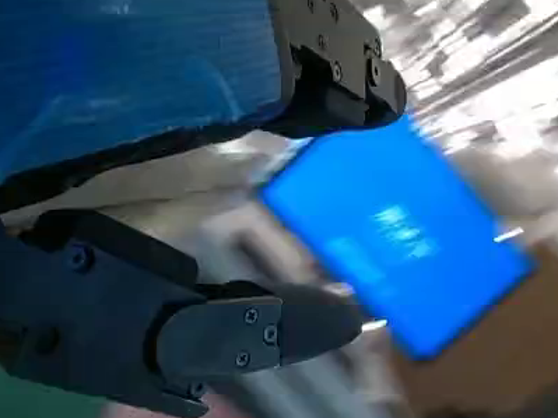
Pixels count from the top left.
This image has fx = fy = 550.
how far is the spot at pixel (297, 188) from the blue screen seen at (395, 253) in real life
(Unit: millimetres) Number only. 257
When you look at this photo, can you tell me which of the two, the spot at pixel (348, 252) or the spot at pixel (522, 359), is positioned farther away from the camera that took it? spot at pixel (522, 359)
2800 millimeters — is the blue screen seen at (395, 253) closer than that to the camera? yes
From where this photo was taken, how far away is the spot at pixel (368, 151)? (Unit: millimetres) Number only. 1202
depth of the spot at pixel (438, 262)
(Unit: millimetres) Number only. 1194
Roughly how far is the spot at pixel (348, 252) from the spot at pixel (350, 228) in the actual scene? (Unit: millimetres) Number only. 52
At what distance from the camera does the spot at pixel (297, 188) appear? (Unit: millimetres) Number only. 1191
